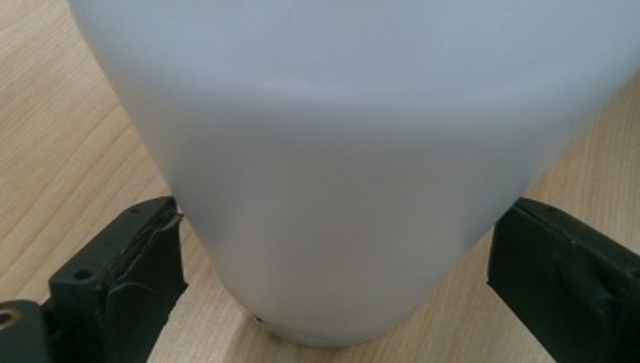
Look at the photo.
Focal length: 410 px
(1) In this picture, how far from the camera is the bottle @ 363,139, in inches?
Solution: Around 1.7 in.
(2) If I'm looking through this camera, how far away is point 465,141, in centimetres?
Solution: Around 4.3 cm.
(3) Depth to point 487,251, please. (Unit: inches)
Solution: Around 6.4 in.
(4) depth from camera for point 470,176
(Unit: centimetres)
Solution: Around 5.0 cm.
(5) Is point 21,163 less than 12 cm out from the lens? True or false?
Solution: False.
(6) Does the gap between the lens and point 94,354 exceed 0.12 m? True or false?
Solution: False.
